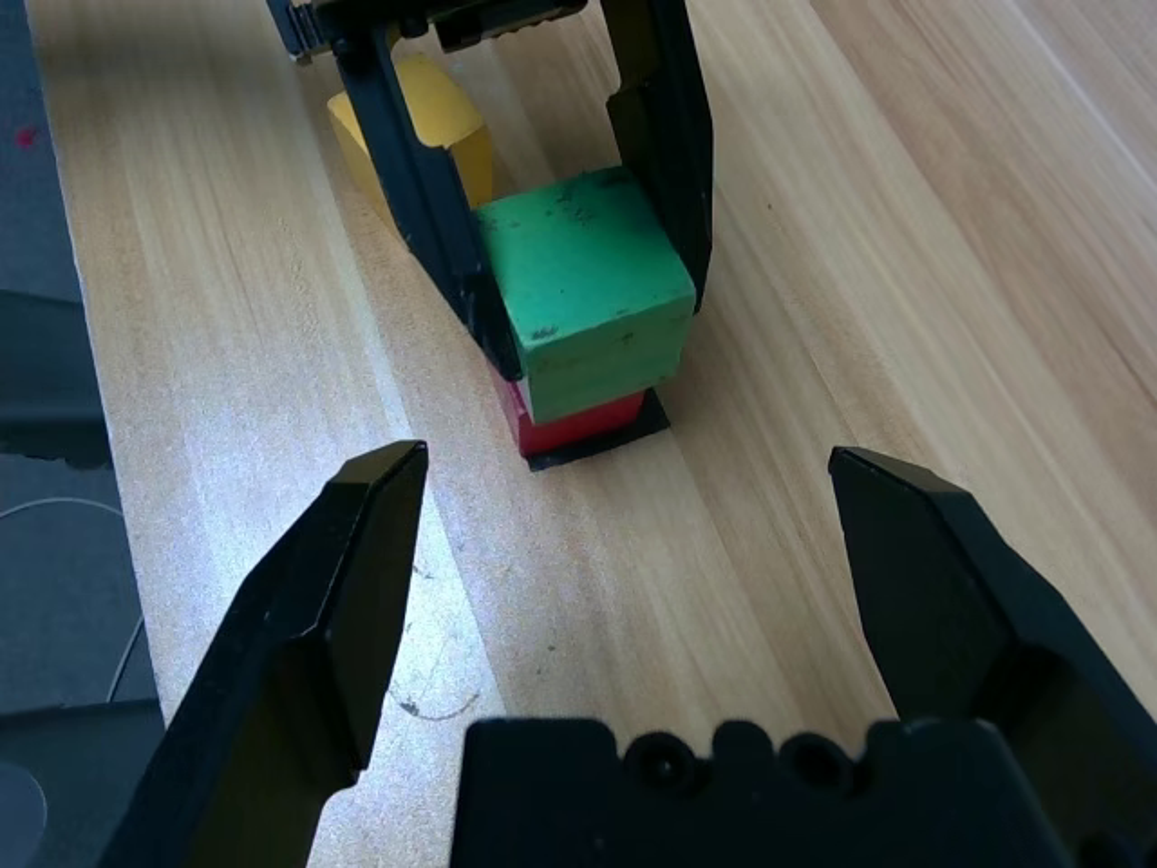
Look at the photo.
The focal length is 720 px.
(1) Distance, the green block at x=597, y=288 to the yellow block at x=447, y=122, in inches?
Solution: Somewhere around 4.3 inches.
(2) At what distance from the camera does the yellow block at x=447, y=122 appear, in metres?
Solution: It's about 0.229 metres away.
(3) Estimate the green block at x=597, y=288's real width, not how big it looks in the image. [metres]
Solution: 0.040 metres or so.
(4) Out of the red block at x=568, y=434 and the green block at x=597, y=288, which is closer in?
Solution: The green block is closer to the camera.
